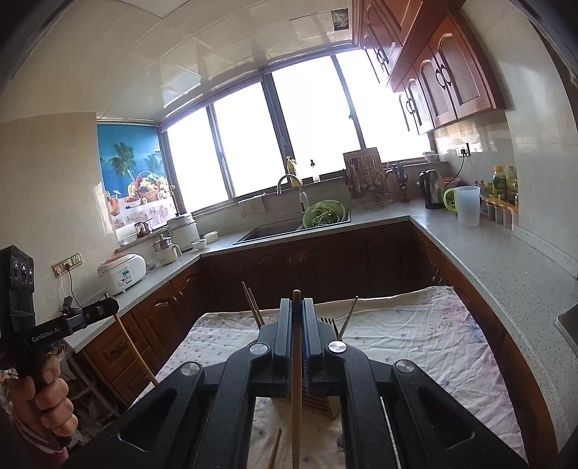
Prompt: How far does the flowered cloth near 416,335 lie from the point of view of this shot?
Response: 16.2 inches

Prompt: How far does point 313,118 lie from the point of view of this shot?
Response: 68.5 inches

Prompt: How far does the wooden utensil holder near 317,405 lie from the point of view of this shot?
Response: 11.5 inches

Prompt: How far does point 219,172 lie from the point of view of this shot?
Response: 82.8 inches

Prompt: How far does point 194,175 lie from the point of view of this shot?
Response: 85.7 inches

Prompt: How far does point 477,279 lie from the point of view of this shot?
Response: 16.7 inches

